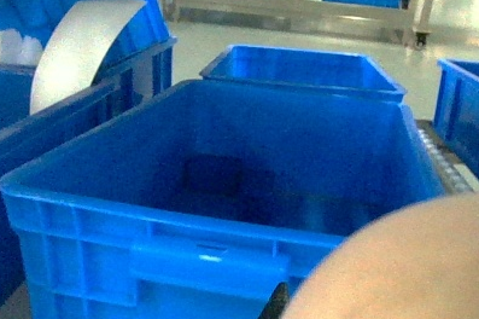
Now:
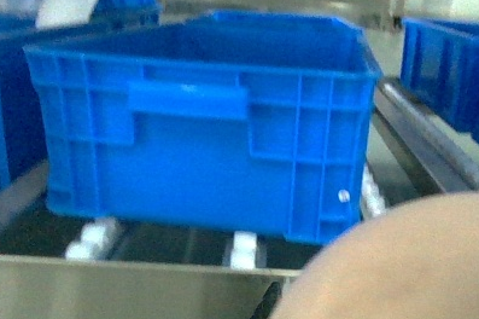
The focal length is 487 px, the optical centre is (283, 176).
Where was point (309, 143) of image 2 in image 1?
out of view
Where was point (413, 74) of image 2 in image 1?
[450, 121]
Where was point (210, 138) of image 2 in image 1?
[234, 308]
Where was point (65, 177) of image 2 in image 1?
out of view
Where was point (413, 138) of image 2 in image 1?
hidden
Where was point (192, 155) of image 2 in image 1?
out of view
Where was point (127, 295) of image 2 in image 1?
out of view
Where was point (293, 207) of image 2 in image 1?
out of view
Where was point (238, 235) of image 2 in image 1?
out of view
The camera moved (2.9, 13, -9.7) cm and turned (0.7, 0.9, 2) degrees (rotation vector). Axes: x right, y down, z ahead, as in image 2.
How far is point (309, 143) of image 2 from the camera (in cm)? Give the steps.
Same point in image 1: out of view, so can't triangulate
Depth ≈ 41.9 cm
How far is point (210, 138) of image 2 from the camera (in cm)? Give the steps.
Same point in image 1: (234, 308)
Lens distortion: small
With the camera's turn undone = (234, 308) rotated by (-0.7, -0.9, -2) degrees = (231, 316)
Parallax in y = 316 − 138 = 178 px
Pixels from centre = 316 − 176 = 140 px
Depth = (focal length × move down − pixels from centre × move ahead) / parallax = (487 × 13 − 140 × (-9.7)) / 178 = (6331 − (-1358)) / 178 = 7689 / 178 = 43.2 cm
